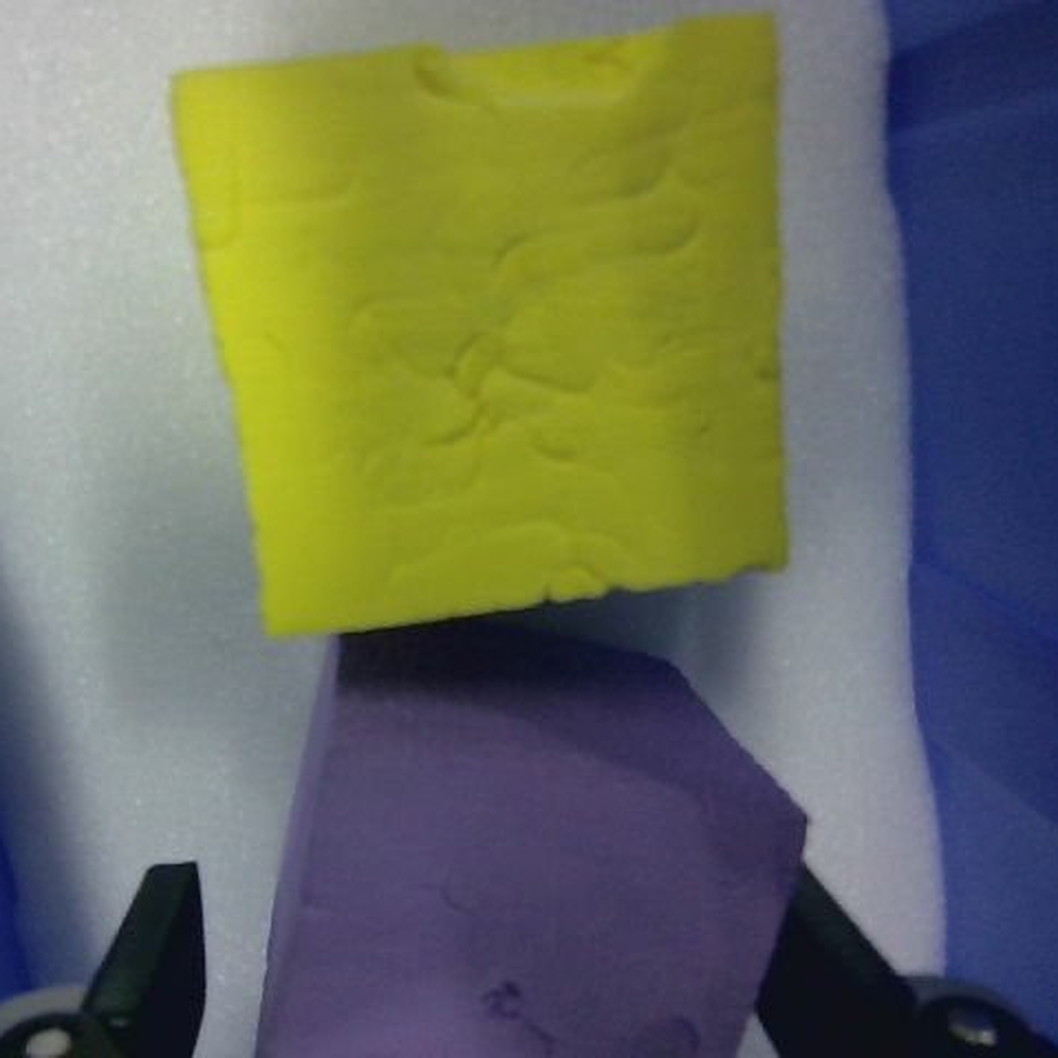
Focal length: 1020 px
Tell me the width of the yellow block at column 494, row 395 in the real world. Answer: About 59 mm, judging by the image.
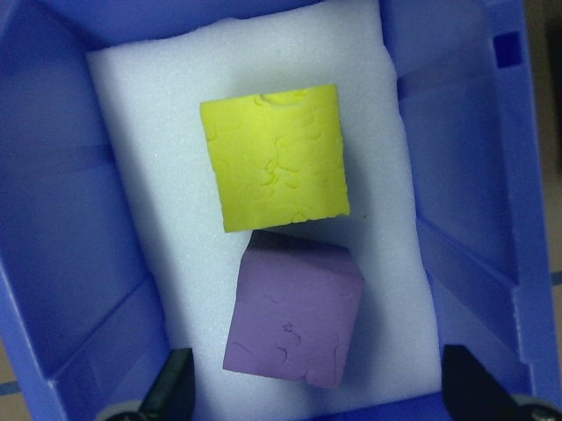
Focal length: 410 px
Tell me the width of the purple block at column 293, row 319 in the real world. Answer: About 59 mm, judging by the image.
